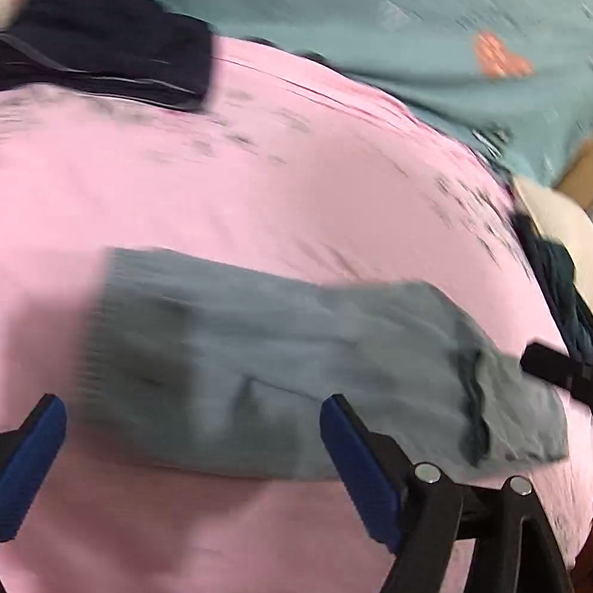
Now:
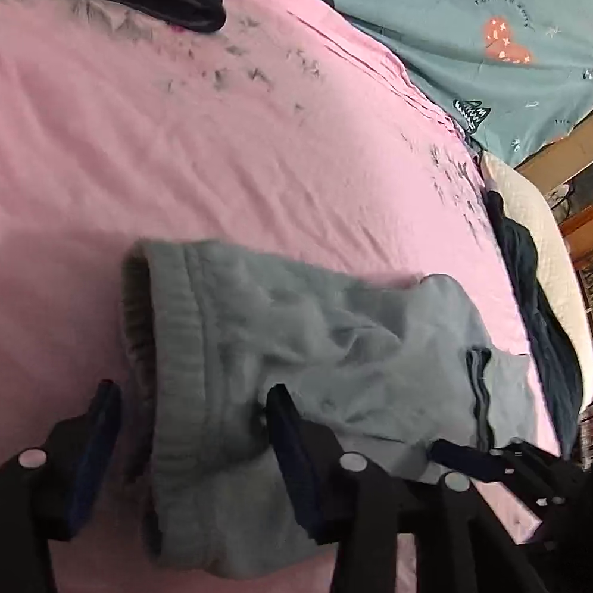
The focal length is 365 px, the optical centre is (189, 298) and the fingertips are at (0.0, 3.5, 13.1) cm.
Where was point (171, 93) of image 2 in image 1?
[165, 161]
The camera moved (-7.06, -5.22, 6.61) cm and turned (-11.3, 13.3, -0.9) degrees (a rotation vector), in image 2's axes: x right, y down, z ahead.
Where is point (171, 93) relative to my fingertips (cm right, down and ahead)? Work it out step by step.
In image 1: (165, 161)
Lens distortion: large, but it mostly cancels out here
With the camera's turn undone = (165, 161) rotated by (11.3, -13.3, 0.9) degrees = (72, 61)
Disparity in x = 72 − 171 = -99 px
Pixels from centre = 72 − 189 = -117 px
Depth = (focal length × move right − pixels from centre × move ahead) / disparity = (365 × (-7.06) − (-117) × 6.61) / (-99) = (-2576.9 − (-773.37)) / (-99) = -1803.53 / (-99) = 18.2 cm
Right of the camera ≈ -1.0 cm
Down from the camera ≈ -11.5 cm
Offset = (right, down, depth) − fingertips = (-1.0, -11.5, 18.2) − (0.0, 3.5, 13.1) = (-1.0, -15.0, 5.1) cm
Would the fingertips close on that exact spot? no
